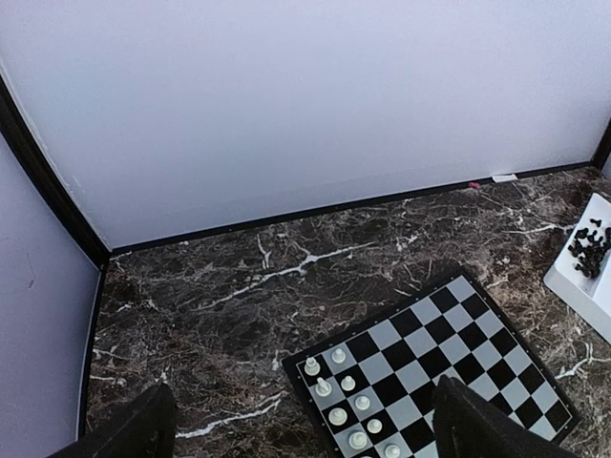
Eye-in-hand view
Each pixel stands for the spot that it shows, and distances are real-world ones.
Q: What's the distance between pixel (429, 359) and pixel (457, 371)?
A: 3.9 cm.
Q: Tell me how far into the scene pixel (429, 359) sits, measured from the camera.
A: 34.7 cm.
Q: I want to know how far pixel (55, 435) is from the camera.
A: 30.5 cm.
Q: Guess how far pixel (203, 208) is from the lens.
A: 53.5 cm.
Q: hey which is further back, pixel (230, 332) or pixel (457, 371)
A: Pixel (230, 332).
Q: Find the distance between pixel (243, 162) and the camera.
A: 48.6 cm.
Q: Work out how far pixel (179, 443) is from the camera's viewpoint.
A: 31.9 cm.
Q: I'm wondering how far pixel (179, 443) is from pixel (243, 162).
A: 40.0 cm.
